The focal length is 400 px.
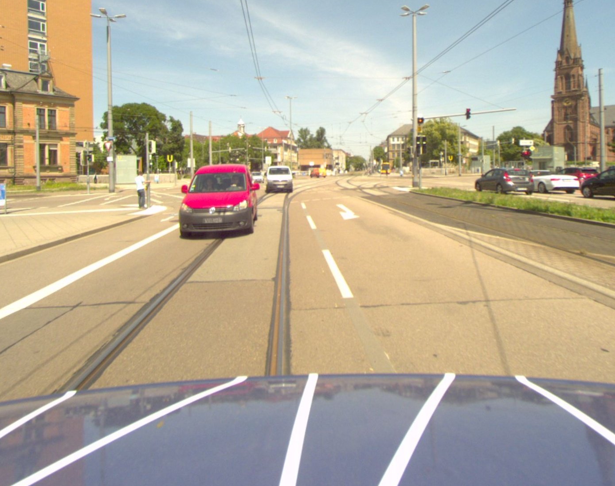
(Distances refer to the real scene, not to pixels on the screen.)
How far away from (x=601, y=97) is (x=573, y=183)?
779 inches

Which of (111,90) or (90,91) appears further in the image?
(90,91)

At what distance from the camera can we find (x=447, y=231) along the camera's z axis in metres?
10.2

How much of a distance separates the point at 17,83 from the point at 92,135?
30882mm

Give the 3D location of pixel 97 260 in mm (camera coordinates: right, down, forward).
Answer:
(-4191, 311, 8345)

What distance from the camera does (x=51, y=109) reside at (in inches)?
1823

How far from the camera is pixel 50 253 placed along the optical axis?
9321mm

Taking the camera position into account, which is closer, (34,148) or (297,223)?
(297,223)

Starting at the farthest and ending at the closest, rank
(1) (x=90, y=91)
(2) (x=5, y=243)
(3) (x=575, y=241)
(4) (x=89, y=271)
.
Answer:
(1) (x=90, y=91) → (2) (x=5, y=243) → (3) (x=575, y=241) → (4) (x=89, y=271)

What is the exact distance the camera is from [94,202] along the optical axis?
24677 millimetres

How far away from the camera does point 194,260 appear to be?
7.92 meters

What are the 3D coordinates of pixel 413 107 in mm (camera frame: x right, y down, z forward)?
(8159, -10369, 29553)

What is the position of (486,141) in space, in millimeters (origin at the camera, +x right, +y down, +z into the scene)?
(32055, -18128, 69577)

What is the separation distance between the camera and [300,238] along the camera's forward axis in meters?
10.1

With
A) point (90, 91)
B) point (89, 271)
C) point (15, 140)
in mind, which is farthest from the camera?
point (90, 91)

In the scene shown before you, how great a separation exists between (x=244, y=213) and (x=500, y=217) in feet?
26.8

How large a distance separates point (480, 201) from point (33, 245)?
1515cm

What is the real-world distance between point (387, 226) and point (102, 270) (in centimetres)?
704

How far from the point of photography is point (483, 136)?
69639 mm

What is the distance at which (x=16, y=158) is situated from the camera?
148 ft

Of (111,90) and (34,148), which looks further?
(34,148)

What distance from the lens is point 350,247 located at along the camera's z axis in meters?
8.67

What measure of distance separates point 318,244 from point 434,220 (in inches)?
190
